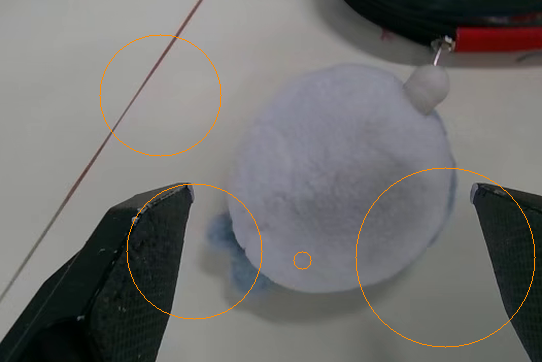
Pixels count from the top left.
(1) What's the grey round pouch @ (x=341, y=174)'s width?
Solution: 7.6 centimetres.
